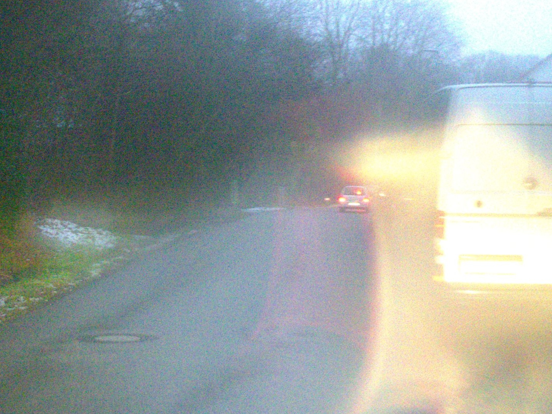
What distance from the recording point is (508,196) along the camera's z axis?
12.9 meters

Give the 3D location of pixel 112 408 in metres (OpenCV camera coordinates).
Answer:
(-1.12, 1.37, 9.05)

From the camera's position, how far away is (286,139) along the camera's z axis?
73.1 metres

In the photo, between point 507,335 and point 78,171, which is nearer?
point 507,335

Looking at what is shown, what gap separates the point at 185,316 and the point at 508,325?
376cm

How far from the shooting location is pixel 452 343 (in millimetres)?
12847

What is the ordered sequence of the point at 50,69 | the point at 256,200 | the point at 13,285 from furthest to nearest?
1. the point at 256,200
2. the point at 50,69
3. the point at 13,285

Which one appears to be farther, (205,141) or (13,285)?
(205,141)

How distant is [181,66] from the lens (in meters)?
36.1

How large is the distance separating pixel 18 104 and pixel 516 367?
1072cm

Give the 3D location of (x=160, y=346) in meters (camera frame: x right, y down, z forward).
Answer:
(-1.06, 1.26, 12.04)

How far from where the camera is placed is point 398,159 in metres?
12.9

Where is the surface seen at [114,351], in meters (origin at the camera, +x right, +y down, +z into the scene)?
(-1.44, 1.28, 11.75)

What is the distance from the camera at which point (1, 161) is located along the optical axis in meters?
20.9

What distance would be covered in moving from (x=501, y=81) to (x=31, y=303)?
6.31m

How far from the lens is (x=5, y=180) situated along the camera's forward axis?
2296 centimetres

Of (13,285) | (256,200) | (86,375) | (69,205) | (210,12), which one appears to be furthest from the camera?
(256,200)

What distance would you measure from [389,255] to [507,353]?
147 cm

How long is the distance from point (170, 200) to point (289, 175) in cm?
2944

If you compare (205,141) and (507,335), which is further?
(205,141)

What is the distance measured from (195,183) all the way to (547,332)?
4116 centimetres

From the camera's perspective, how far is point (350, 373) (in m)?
10.6

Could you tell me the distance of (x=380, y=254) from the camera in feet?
42.6
